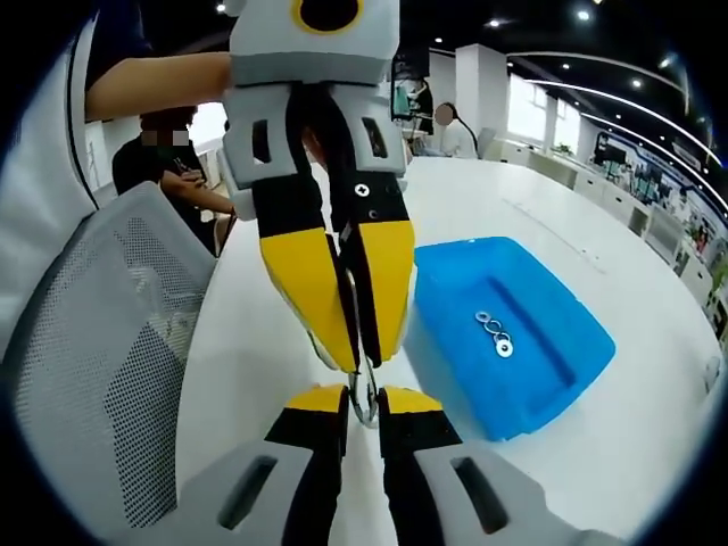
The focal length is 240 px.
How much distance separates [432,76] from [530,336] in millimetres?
4892

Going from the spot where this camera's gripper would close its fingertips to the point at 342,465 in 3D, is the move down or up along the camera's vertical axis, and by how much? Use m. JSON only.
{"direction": "down", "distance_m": 0.054}

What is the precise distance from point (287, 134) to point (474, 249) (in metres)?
0.20

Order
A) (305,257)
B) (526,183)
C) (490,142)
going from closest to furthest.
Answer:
(305,257)
(526,183)
(490,142)

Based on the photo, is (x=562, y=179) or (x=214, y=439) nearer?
(x=214, y=439)

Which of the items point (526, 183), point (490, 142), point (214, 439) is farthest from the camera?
point (490, 142)

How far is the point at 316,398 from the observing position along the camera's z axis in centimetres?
8.7

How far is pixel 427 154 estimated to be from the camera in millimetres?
2106

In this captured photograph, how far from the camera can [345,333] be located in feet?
0.24

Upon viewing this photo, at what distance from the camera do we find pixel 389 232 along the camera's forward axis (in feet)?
0.26

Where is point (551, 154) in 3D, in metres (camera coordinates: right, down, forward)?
(2.518, -1.697, 2.215)

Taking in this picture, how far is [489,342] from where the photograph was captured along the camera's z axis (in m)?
0.18

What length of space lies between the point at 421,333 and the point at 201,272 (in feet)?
0.95

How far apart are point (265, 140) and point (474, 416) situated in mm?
198

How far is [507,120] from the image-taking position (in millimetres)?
3145

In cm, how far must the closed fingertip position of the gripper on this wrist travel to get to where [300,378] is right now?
6.9

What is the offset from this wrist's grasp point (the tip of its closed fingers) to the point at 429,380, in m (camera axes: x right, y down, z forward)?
(0.043, 0.014, 0.038)

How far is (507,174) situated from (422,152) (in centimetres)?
169.0

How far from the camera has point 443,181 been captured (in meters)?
0.55

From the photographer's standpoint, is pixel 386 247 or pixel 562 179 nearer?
pixel 386 247

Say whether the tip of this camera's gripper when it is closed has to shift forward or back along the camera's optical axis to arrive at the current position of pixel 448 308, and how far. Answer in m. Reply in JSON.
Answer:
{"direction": "forward", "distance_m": 0.036}

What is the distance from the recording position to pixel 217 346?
0.607 feet

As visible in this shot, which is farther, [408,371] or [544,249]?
[544,249]

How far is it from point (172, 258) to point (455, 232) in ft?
1.31

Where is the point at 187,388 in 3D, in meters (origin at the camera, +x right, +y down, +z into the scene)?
(-0.152, 0.093, 0.147)

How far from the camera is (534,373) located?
153mm

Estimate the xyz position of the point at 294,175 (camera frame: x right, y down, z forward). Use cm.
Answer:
(-2.4, -3.5, 7.4)
